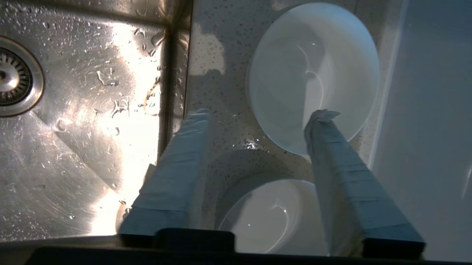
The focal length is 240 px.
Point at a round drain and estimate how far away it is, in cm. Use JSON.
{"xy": [22, 79], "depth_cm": 33.8}
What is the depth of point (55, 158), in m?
0.37
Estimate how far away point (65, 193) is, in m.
0.38
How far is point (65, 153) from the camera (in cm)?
37.0
